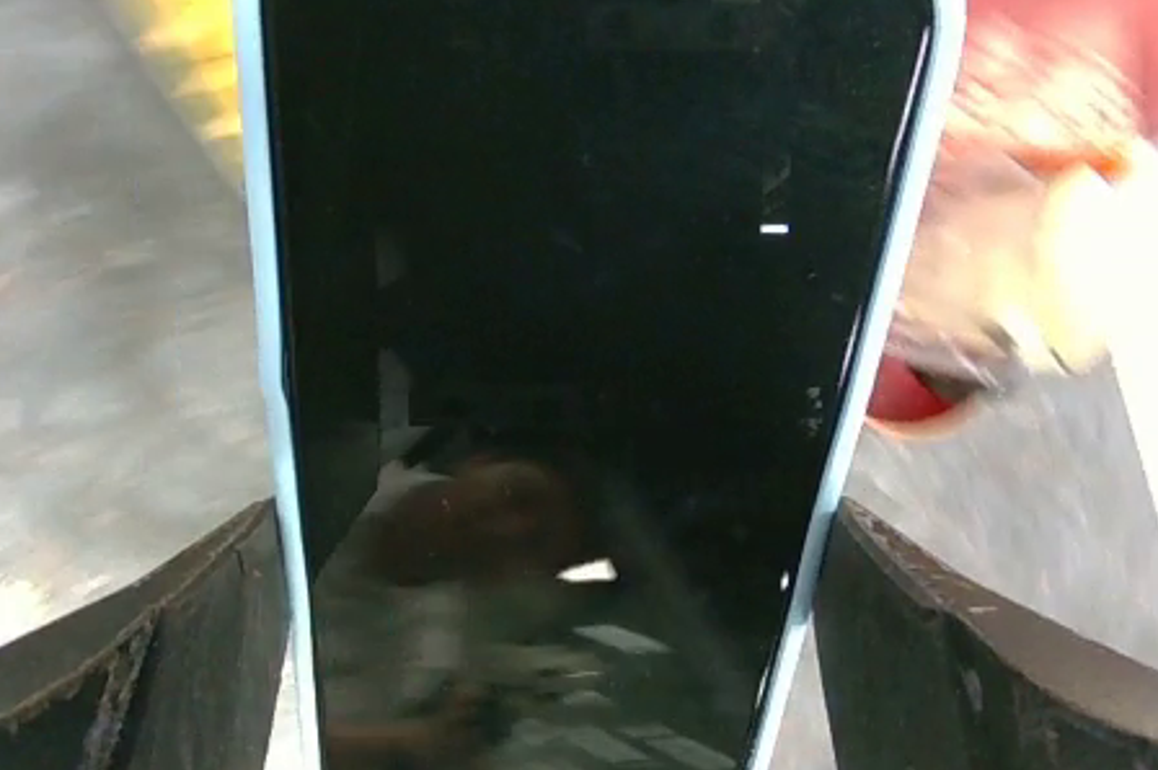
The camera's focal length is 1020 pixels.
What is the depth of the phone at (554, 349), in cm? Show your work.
Real size ≈ 7.4 cm
Endpoints: (260, 328), (871, 372)
Size in pixels = √((871 − 260)² + (372 − 328)²) = 613 px
Distance = focal length × real size ÷ size in pixels = 1020 × 7.4 ÷ 613 = 12.3 cm
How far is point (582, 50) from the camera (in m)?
0.104
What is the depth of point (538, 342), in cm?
12.2
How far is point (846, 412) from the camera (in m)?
0.126
